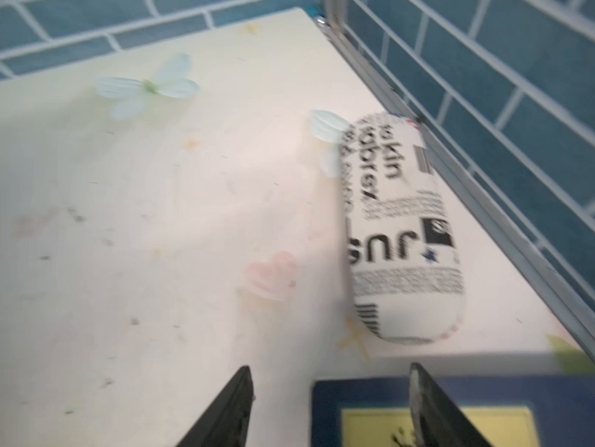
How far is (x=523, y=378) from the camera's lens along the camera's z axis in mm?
118

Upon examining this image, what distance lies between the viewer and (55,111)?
0.29m

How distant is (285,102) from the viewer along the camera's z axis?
27.0 centimetres

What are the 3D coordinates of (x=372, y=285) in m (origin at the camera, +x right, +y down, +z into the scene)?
(0.044, 0.034, 0.142)

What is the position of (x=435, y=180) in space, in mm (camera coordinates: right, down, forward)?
(97, -28, 168)

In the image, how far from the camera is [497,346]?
0.14m

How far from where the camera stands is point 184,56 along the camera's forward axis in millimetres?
333

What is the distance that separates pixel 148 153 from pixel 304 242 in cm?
17.1

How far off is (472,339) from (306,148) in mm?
188

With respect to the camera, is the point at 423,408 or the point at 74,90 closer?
the point at 423,408

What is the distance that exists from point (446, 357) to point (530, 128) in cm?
18.6

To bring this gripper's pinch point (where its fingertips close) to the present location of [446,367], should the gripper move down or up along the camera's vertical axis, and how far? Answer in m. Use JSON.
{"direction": "down", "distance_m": 0.025}

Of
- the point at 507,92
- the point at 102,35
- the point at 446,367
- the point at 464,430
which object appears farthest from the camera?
the point at 102,35

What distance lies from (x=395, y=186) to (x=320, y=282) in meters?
0.08

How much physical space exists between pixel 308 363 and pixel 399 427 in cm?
5.5

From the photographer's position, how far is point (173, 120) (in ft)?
0.89

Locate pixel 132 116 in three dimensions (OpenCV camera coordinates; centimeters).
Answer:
(-16.7, -10.2, 27.9)

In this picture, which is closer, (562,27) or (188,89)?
(562,27)

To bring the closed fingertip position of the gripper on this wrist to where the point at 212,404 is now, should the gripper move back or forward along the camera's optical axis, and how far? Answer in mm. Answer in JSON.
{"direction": "back", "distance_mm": 17}

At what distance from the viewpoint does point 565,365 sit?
0.13 metres

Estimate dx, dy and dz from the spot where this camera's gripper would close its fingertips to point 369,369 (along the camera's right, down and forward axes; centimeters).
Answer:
(3.1, 2.5, 4.7)

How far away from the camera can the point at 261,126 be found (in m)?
0.26

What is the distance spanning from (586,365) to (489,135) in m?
0.19

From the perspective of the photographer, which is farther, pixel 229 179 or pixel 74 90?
pixel 74 90

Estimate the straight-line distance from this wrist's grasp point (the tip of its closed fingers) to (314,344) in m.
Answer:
0.06

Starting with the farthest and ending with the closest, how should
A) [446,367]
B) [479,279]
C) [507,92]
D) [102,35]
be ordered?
[102,35] > [507,92] > [479,279] > [446,367]

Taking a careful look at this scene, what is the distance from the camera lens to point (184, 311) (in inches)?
6.74
